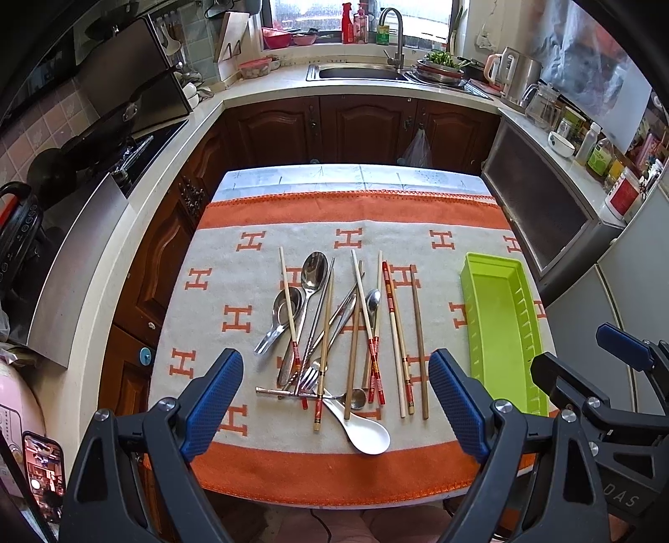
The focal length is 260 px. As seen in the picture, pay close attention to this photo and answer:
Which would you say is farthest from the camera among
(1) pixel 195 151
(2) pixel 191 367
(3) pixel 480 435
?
(1) pixel 195 151

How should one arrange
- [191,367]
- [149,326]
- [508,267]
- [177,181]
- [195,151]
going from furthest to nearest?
[195,151], [177,181], [149,326], [508,267], [191,367]

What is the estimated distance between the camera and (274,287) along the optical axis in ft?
1.301

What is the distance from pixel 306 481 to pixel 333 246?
0.364 meters

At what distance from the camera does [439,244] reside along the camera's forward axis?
0.436 metres

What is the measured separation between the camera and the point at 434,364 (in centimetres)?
11.1

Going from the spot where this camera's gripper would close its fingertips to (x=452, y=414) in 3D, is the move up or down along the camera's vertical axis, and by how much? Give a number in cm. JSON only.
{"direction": "down", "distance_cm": 1.9}

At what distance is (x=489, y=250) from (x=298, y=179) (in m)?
0.434

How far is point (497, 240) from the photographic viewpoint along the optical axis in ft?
1.453

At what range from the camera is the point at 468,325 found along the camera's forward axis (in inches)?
13.67

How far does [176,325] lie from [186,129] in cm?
59.0

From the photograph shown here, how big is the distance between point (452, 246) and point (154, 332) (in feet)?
2.037

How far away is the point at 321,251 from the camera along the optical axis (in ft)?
1.413

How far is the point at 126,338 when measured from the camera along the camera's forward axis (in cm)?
35.0

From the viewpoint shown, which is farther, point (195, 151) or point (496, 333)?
point (195, 151)

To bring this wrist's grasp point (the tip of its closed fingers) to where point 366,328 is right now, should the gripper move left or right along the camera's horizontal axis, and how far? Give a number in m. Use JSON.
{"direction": "right", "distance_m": 0.046}

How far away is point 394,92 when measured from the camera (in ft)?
2.325

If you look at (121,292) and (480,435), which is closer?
(480,435)

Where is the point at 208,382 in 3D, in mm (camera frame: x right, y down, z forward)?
(-50, 39, 88)

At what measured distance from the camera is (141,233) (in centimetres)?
38.4

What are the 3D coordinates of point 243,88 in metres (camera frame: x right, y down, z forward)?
(-0.351, -0.764, 0.748)

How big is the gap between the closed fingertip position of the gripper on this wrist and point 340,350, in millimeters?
221

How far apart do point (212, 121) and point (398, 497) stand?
0.998 meters

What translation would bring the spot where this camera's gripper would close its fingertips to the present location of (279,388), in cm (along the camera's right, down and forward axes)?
(-7.1, 10.5, 18.5)

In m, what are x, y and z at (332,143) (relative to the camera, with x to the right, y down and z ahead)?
(-0.005, -0.549, 0.905)

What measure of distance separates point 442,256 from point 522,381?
0.256 meters

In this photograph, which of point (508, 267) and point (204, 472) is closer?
point (204, 472)
